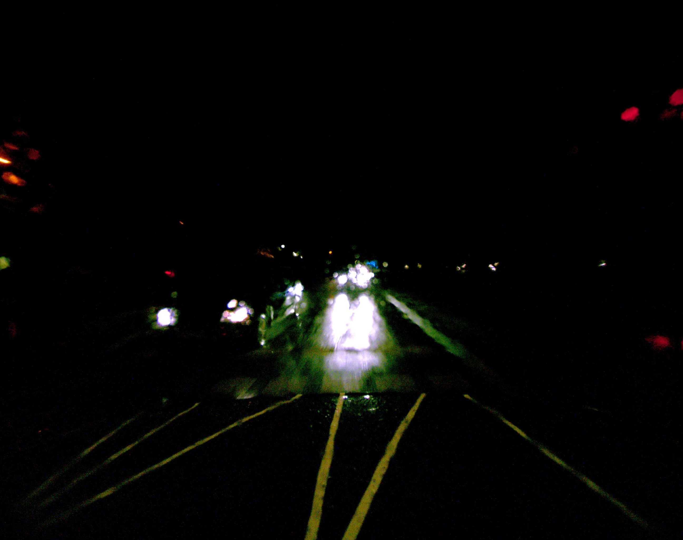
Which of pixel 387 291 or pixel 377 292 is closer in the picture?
pixel 387 291

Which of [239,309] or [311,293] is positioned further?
[311,293]

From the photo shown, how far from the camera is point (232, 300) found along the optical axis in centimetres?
431

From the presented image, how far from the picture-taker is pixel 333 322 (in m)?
7.22

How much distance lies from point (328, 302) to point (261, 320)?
22.4ft

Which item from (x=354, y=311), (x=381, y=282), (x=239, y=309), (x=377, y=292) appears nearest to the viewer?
(x=239, y=309)

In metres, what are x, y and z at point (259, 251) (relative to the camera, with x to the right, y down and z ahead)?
(-12.41, -3.23, 35.90)

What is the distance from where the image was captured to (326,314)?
8496mm

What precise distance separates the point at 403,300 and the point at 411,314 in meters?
2.12

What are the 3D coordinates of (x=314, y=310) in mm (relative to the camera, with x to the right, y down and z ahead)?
(-1138, 1516, 9596)

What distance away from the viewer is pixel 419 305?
832 cm

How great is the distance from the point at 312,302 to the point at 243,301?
24.3ft

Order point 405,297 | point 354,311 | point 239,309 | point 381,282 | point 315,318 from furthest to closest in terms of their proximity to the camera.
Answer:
point 381,282, point 405,297, point 354,311, point 315,318, point 239,309

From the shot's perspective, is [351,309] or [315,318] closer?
[315,318]

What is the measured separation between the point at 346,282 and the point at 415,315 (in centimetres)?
1056

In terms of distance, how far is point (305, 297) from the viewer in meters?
14.0

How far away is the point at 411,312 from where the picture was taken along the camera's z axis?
24.5 ft

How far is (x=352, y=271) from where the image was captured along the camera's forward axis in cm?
1776

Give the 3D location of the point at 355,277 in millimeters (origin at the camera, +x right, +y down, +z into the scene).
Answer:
(927, 370, 17458)

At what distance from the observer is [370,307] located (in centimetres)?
917

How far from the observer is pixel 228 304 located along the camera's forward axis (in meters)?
4.26

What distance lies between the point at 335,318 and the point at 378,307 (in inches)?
78.3

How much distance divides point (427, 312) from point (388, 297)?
4891 mm
